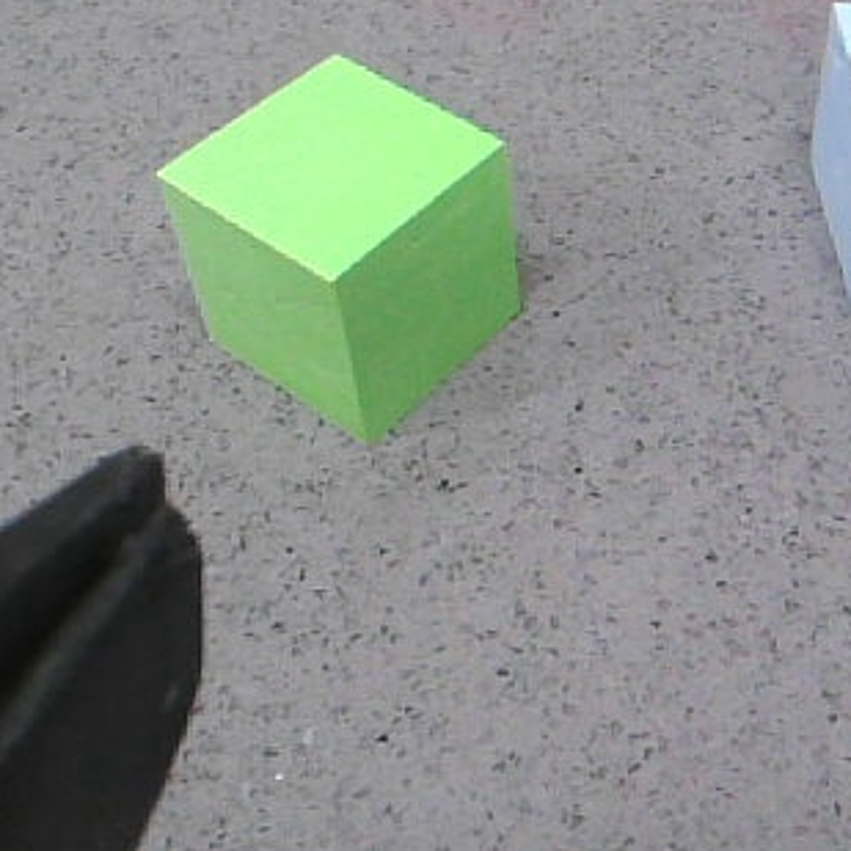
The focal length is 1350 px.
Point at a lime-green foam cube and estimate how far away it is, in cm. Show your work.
Position in the image: (345, 213)
Opposite edges: (244, 114), (465, 360)
Size in pixels = √((465 - 244)² + (360 - 114)²) = 331 px
Actual size ≈ 8.4 cm
Distance = focal length · actual size / size in pixels = 1350 · 8.4 / 331 = 34.3 cm
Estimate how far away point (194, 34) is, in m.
0.465
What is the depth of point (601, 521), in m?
0.325
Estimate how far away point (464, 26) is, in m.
0.467
